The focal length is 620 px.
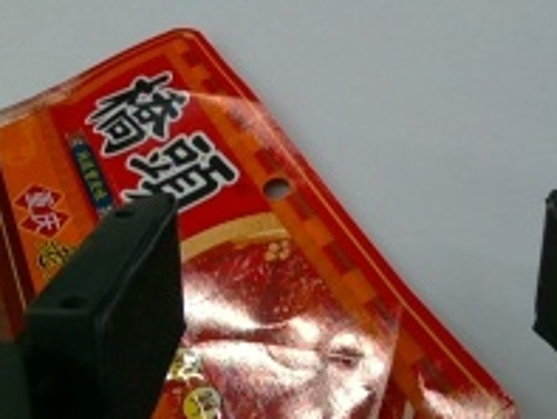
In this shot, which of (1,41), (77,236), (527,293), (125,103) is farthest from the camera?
(1,41)

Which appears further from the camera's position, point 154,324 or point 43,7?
point 43,7

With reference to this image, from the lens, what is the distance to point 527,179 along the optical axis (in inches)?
6.75

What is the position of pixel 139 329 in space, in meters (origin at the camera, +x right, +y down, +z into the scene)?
(-0.017, 0.015, 0.079)

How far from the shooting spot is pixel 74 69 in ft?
0.818

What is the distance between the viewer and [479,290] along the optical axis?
6.07 inches

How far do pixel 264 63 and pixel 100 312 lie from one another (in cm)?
17.3

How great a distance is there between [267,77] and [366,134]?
0.048 m

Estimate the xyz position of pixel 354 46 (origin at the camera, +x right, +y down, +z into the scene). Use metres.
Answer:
(0.028, -0.060, 0.224)

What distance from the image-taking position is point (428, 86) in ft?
0.666

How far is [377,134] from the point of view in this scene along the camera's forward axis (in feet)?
0.637

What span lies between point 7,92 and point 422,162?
6.59 inches

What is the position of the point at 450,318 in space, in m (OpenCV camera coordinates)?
(0.043, 0.027, 0.151)

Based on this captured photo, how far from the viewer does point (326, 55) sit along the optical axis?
0.224 m

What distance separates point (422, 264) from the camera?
162 millimetres

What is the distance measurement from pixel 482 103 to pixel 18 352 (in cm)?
16.5

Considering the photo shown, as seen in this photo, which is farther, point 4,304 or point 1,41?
point 1,41

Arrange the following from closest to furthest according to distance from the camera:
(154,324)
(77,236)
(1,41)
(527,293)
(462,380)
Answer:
(154,324), (462,380), (527,293), (77,236), (1,41)

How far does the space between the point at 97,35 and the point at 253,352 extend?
0.172m

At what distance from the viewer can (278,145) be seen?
0.185 meters

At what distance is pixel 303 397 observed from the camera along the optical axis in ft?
0.445

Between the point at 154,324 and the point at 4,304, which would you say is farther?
the point at 4,304

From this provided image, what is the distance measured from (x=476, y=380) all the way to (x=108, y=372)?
87 millimetres
